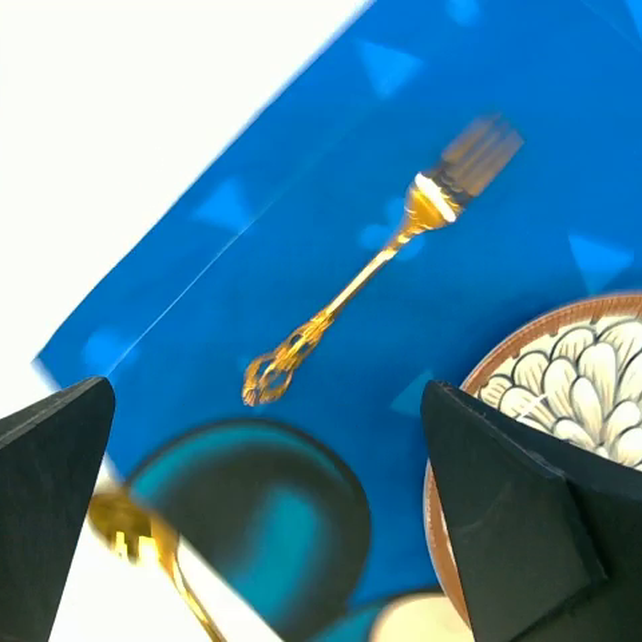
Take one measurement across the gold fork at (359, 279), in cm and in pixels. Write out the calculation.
True size ≈ 21.1 cm
Edge pixels: (245, 403), (505, 122)
Apparent size = sqrt((505 - 245)^2 + (403 - 122)^2) = 383 px
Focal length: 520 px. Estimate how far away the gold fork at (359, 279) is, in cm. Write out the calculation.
Depth = focal length * true size / apparent size = 520 * 21.1 / 383 = 28.6 cm
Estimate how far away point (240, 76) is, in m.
0.298
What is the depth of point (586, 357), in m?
0.269
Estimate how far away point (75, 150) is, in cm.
31.3
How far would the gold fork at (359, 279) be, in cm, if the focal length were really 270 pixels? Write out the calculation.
Depth = focal length * true size / apparent size = 270 * 21.1 / 383 = 14.9 cm
